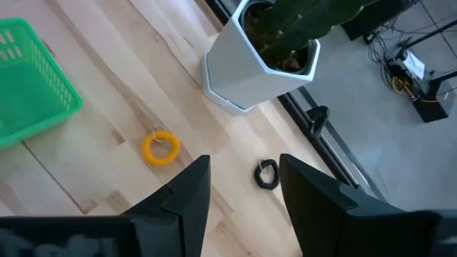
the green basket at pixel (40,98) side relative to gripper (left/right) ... left
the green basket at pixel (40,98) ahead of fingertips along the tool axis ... 6.7 in
